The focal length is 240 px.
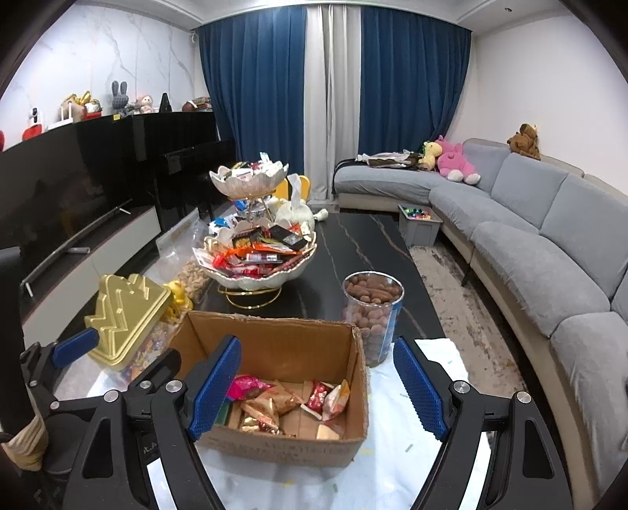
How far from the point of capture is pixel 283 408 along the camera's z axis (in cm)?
30.1

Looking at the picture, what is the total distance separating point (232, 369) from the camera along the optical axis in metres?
0.11

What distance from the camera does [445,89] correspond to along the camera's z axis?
1759mm

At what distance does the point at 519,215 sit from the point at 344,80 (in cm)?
203.4

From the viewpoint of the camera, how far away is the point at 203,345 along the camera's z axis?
326 mm

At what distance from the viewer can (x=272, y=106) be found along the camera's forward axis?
2033 mm

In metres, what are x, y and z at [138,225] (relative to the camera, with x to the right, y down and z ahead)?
(-1.158, -0.288, 1.231)

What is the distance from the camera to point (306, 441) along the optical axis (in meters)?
0.16

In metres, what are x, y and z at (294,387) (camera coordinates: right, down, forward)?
(-0.038, 0.187, 0.355)

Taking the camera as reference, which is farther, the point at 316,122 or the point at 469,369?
the point at 316,122

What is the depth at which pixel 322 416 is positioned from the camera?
295mm

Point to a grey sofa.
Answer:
(549, 243)

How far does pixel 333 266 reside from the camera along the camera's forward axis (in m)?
0.68

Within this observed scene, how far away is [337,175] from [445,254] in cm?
102.9

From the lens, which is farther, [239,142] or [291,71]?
[239,142]

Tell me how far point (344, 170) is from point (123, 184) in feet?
5.74

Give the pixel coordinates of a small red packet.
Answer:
(316, 392)

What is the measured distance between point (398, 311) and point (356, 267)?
0.33m

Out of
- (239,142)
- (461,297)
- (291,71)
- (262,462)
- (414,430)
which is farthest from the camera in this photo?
(239,142)
